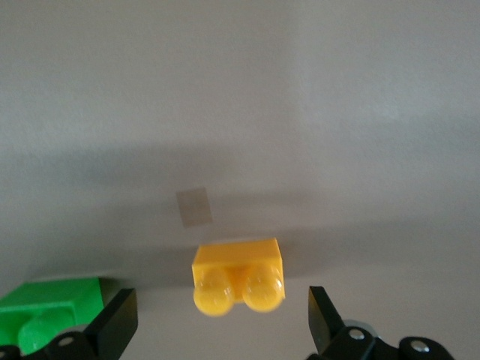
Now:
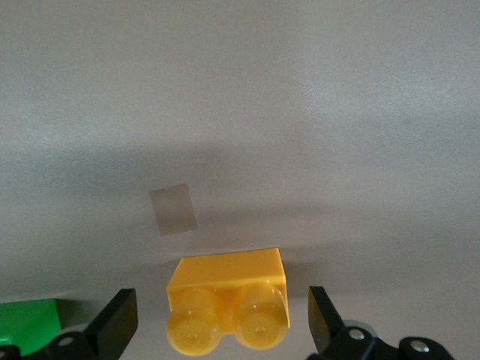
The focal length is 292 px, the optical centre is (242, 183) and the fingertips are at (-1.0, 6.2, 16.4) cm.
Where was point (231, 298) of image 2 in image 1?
[240, 274]
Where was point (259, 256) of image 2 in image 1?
[261, 243]
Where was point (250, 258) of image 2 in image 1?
[254, 245]
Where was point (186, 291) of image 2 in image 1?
[206, 269]
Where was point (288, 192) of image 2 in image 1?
[284, 191]
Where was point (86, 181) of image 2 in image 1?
[119, 181]
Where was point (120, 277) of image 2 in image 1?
[151, 260]
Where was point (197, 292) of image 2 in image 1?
[214, 269]
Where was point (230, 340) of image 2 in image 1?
[241, 304]
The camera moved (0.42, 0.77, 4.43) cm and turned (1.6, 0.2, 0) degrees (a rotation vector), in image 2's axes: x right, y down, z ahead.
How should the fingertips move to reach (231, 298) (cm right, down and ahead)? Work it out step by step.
Match in image 1: (240, 274)
Lens distortion: small
Without the rotation = (240, 274) rotated by (-1.6, -0.2, 0) degrees = (239, 283)
Parallax in y = 283 - 298 = -15 px
Pixels from centre = 283 - 183 = 100 px
Depth = (focal length * move down - pixels from centre * move ahead) / parallax = (292 * 0.77 - 100 * 4.43) / (-15) = (224.84 - 443) / (-15) = -218.16 / (-15) = 14.5 cm
Right of the camera = (x - centre x) * depth / focal length = (231 - 242) * 14.5 / 292 = -0.5 cm
Down from the camera = (y - centre y) * depth / focal length = (298 - 183) * 14.5 / 292 = 5.7 cm
Offset = (right, down, depth) - fingertips = (-0.5, 5.7, 14.5) - (-1.0, 6.2, 16.4) = (0.5, -0.5, -1.9) cm
Is that point where the fingertips would close? yes
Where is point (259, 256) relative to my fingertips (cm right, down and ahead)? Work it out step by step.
Match in image 1: (261, 243)
Lens distortion: small
Without the rotation = (261, 243) rotated by (-1.6, -0.2, 0) degrees = (260, 252)
Parallax in y = 252 - 256 = -4 px, too small to triangulate
Estimated depth: about 17.8 cm
Right of the camera = (x - centre x) * depth / focal length = (259 - 242) * 17.8 / 292 = 1.0 cm
Down from the camera = (y - centre y) * depth / focal length = (256 - 183) * 17.8 / 292 = 4.5 cm
Offset = (right, down, depth) - fingertips = (1.0, 4.5, 17.8) - (-1.0, 6.2, 16.4) = (2.0, -1.7, 1.4) cm
Is that point where the fingertips would close? no
